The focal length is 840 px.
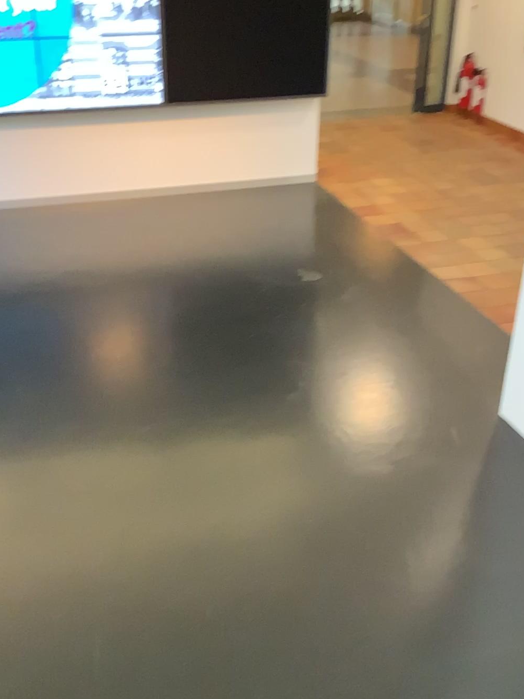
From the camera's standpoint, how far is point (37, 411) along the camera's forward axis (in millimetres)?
4534

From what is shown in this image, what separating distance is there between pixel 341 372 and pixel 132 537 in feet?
5.84

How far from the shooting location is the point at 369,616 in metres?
3.28

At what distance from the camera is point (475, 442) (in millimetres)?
4336

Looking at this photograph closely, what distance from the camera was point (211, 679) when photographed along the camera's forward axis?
9.87ft

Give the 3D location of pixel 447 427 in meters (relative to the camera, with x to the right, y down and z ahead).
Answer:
(0.97, 0.41, 4.45)

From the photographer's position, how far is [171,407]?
15.1 ft

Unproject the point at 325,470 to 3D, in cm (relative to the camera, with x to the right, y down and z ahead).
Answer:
(31, 59, 413)

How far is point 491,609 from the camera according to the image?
3340 millimetres

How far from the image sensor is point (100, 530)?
370 cm

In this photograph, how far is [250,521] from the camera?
12.4ft

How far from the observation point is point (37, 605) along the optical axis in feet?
10.8

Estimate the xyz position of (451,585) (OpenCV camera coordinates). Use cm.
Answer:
(77, 95, 345)
